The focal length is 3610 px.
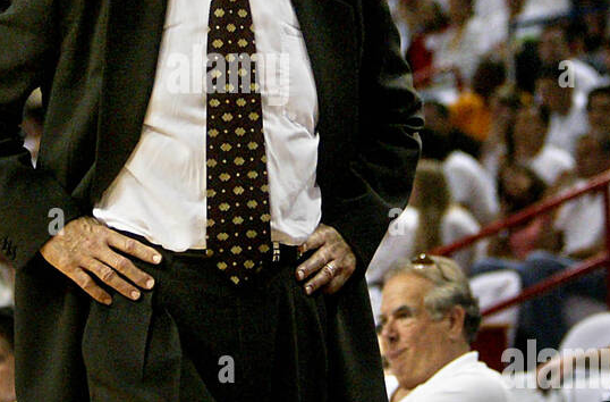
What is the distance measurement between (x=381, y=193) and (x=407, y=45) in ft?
53.6

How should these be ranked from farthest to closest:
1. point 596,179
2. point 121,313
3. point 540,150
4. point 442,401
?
1. point 540,150
2. point 596,179
3. point 442,401
4. point 121,313

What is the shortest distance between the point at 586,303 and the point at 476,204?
2470 millimetres

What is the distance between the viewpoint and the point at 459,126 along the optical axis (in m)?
18.5

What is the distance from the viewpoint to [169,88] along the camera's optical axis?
5.23 m

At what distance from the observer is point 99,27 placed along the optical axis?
522 cm

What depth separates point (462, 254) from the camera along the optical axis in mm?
15541

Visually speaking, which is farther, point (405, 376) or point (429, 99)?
point (429, 99)

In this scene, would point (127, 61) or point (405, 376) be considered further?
point (405, 376)

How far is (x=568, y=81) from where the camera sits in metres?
17.4

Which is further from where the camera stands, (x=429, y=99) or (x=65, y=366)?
(x=429, y=99)

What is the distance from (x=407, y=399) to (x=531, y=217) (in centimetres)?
588

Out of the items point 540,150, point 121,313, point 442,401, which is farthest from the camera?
point 540,150

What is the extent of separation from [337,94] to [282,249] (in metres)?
0.28

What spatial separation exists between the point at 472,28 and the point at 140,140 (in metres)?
15.4

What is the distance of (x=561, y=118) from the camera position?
17.5m

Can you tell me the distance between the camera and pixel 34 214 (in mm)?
5170

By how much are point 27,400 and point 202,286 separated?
322 millimetres

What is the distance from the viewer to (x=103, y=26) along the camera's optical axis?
17.1 feet

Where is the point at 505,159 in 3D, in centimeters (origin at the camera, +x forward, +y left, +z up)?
(1659, -92, 19)

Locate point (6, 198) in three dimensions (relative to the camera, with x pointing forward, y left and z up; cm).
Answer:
(516, 43, 0)

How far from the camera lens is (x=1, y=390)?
10411 millimetres

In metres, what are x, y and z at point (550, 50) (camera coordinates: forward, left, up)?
(18.21, -1.24, 0.76)
